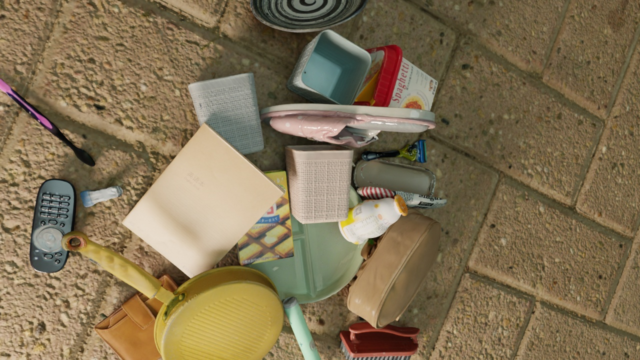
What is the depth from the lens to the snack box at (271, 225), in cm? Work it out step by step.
Edges: (265, 172), (273, 260)
Actual size parallel to the image plane ~ 13.8 cm
Size in the image = sqrt((273 - 265)**2 + (260 - 172)**2) = 88 px
Focal length ~ 460 px
Depth = focal length * actual size / size in the image = 460 * 13.8 / 88 = 72.1 cm
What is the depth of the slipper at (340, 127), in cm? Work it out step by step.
Edges: (260, 118), (435, 126)
Actual size parallel to the image plane ~ 25.7 cm
Size in the image = sqrt((435 - 260)**2 + (126 - 118)**2) = 175 px
Depth = focal length * actual size / size in the image = 460 * 25.7 / 175 = 67.6 cm
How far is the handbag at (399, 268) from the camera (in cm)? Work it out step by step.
Edges: (426, 216), (365, 320)
Actual size parallel to the image plane ~ 20.8 cm
Size in the image = sqrt((426 - 365)**2 + (320 - 216)**2) = 121 px
Depth = focal length * actual size / size in the image = 460 * 20.8 / 121 = 79.1 cm
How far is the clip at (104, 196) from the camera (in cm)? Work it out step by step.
Edges: (81, 200), (121, 187)
Actual size parallel to the image plane ~ 6.1 cm
Size in the image = sqrt((121 - 81)**2 + (200 - 187)**2) = 42 px
Depth = focal length * actual size / size in the image = 460 * 6.1 / 42 = 66.8 cm
